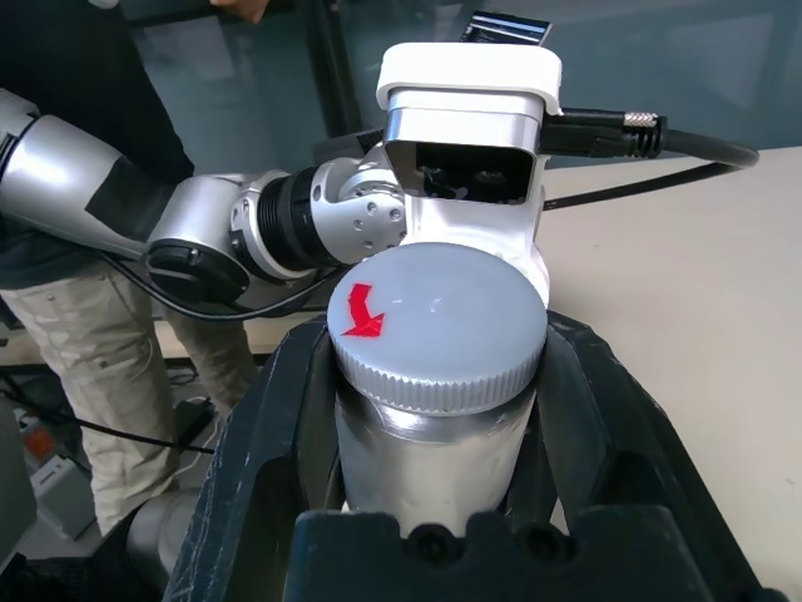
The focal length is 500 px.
[request] What's the depth to the grey cap at pixel (439, 325)?
[reply] ~4.5 inches
[request] Does the grey cap at pixel (439, 325) measure wider than 1 inch across?
[reply] yep
